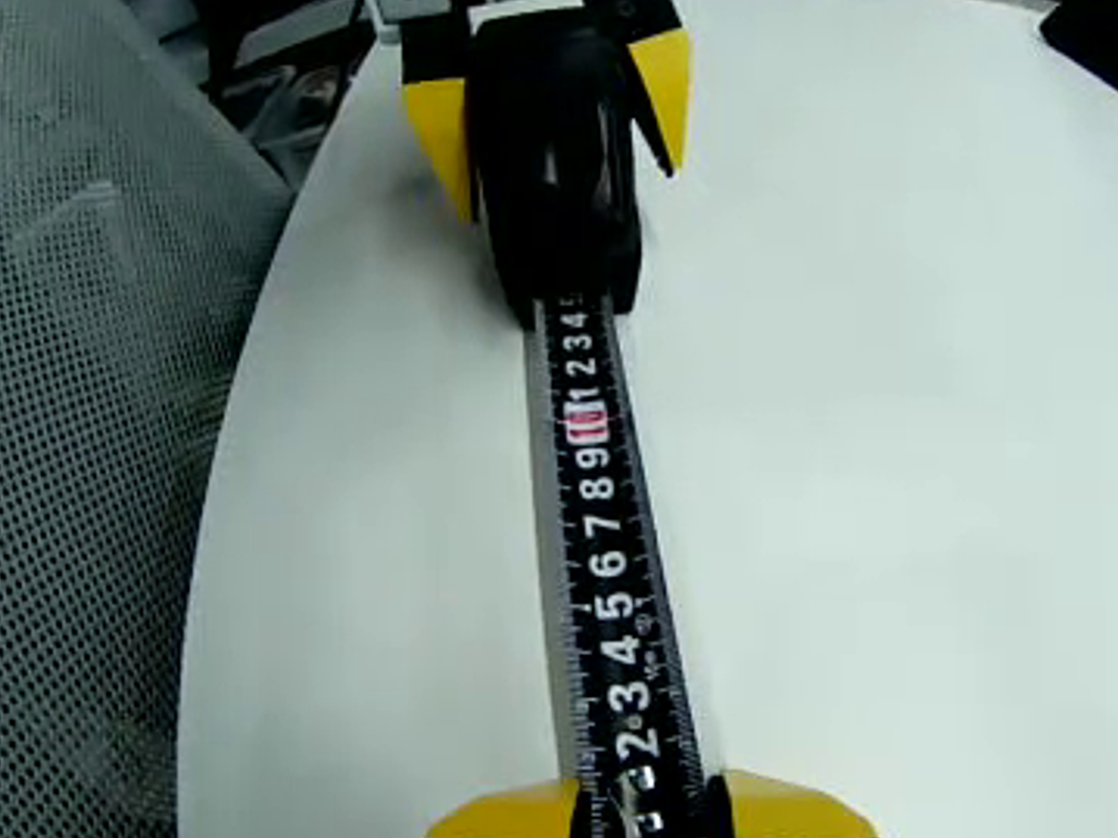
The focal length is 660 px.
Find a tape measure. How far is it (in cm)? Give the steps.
Pixel: (611, 596)
Endpoints: (550, 587), (660, 566)
Apparent size = √((660 − 550)² + (587 − 566)²) = 112 px
Actual size ≈ 2.5 cm
Distance from the camera = focal length × actual size / apparent size = 660 × 2.5 / 112 = 14.7 cm
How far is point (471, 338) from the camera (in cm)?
20.0
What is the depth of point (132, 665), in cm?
14.6
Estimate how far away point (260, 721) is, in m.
0.134
